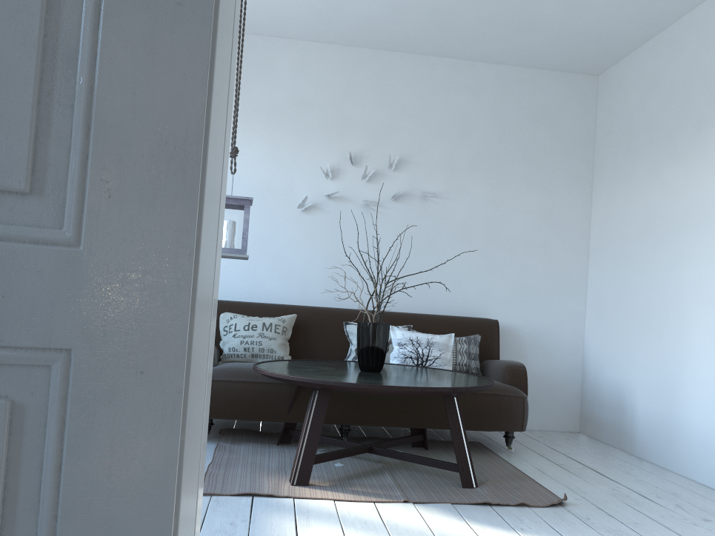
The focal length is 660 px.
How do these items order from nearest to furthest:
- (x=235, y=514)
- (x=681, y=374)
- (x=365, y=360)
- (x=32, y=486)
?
(x=32, y=486)
(x=235, y=514)
(x=365, y=360)
(x=681, y=374)

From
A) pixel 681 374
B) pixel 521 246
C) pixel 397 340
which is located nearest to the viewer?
pixel 681 374

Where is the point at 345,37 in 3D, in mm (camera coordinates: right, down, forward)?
(-86, -1685, 4839)

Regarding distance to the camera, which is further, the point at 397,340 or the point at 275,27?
the point at 275,27

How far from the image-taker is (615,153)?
486 cm

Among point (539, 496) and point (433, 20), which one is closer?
point (539, 496)

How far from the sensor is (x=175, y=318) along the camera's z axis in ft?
2.50

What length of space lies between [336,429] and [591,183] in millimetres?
2751

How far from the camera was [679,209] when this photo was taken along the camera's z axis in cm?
401

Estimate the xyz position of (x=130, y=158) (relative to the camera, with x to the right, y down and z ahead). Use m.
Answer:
(-0.26, -0.12, 0.76)

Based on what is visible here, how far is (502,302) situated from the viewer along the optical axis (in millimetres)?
5027

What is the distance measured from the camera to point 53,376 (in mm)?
727

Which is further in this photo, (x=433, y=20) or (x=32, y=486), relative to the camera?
(x=433, y=20)

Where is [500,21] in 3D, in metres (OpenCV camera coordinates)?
(0.95, -1.64, 4.40)

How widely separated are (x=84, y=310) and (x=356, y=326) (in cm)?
372

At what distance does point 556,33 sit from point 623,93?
73cm

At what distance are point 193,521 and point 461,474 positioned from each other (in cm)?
238

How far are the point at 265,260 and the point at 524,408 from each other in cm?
209

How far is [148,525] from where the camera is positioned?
74 centimetres

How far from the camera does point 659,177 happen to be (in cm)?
425

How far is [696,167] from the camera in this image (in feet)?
12.7

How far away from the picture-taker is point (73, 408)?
2.39 feet

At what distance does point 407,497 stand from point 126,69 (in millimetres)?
2573
